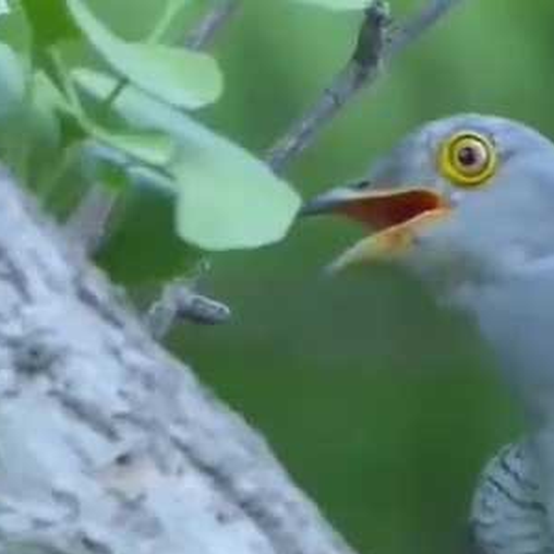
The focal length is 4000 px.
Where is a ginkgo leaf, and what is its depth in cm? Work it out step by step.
Location: (207, 176)
Edges: (76, 71), (277, 239)
Apparent size = √((277 - 76)² + (239 - 71)²) = 262 px
True size ≈ 5.1 cm
Depth = focal length × true size / apparent size = 4000 × 5.1 / 262 = 77.9 cm
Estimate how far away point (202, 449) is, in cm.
82.0
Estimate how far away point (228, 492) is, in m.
0.82
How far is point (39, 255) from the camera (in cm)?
81.8
